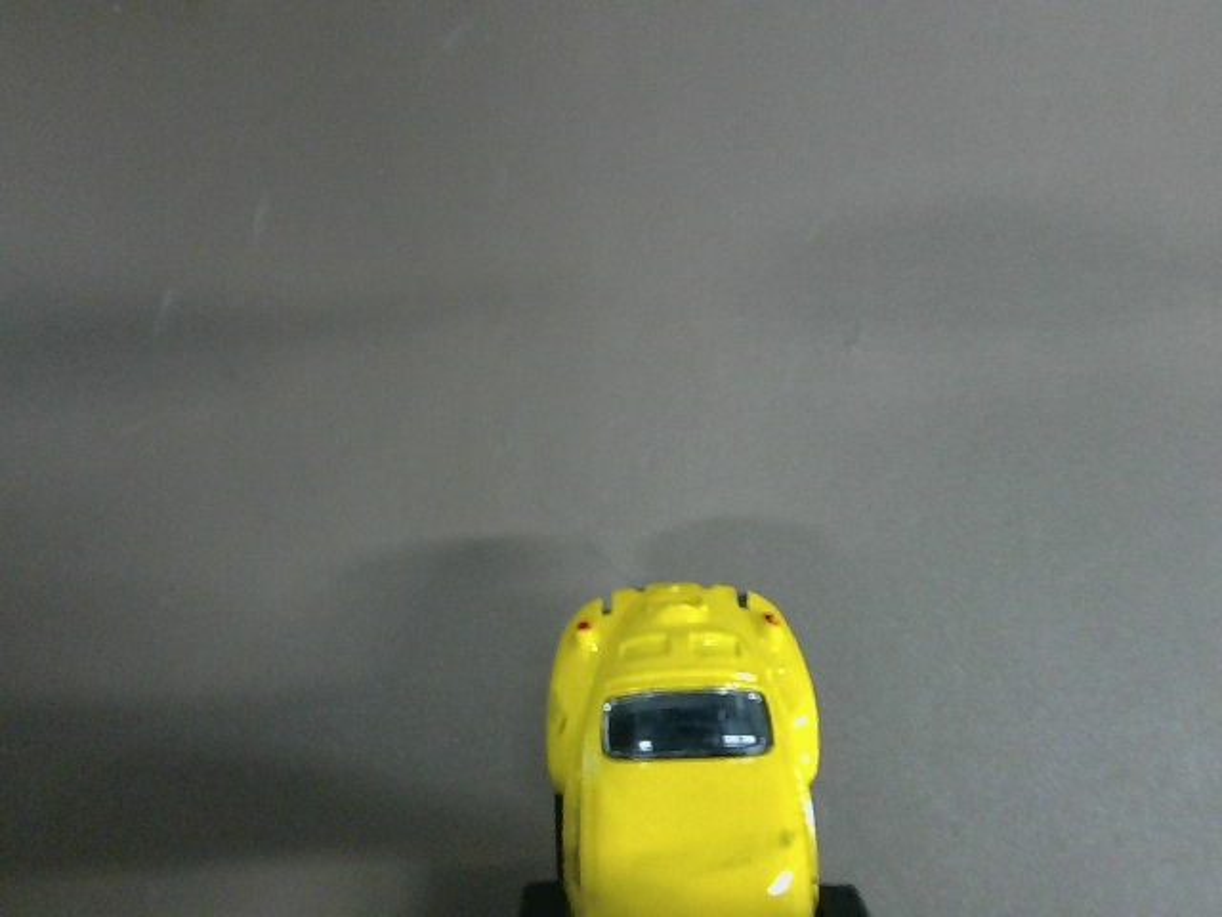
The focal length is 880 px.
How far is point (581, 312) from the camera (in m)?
0.22
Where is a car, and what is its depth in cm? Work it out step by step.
Pixel: (680, 698)
Endpoints: (547, 749), (818, 749)
Apparent span = 818 - 547 = 271 px
Physical span: about 4.3 cm
Depth = focal length * physical span / apparent span = 880 * 4.3 / 271 = 14.0 cm
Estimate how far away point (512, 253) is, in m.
0.22
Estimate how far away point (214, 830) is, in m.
0.20
